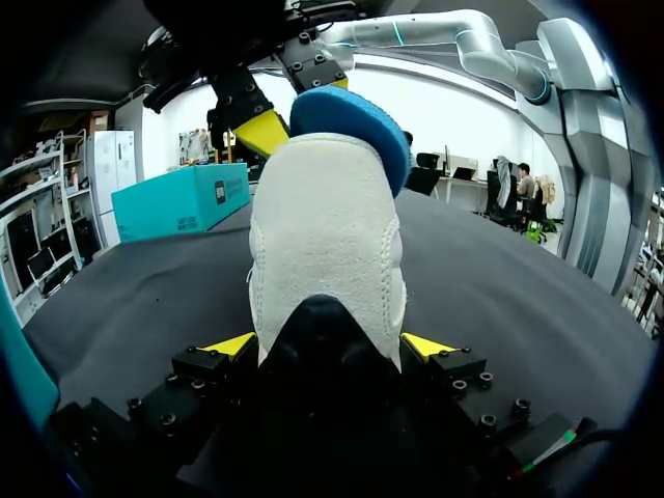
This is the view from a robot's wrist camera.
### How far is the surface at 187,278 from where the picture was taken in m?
0.221 m

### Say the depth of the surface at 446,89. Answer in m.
2.522 m

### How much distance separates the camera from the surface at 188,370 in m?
0.056 m

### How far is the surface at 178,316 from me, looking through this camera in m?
0.157 m

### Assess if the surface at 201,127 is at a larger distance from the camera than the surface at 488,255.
yes

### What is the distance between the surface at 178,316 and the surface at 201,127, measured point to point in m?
3.751 m

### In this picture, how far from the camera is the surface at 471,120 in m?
2.727 m

